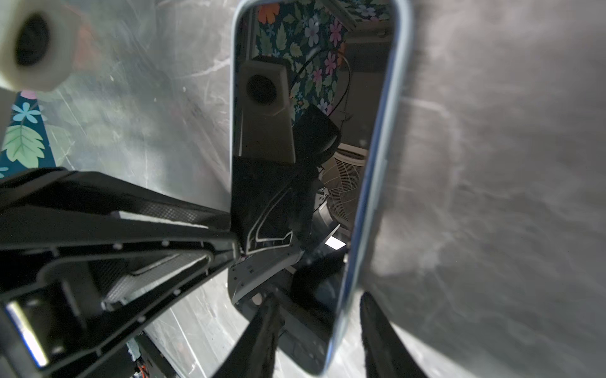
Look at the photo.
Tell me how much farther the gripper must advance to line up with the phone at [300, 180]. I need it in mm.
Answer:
Roughly 29 mm
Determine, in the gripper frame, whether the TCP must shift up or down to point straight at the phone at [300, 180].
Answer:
Up
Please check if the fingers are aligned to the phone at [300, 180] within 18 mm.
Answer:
Nope
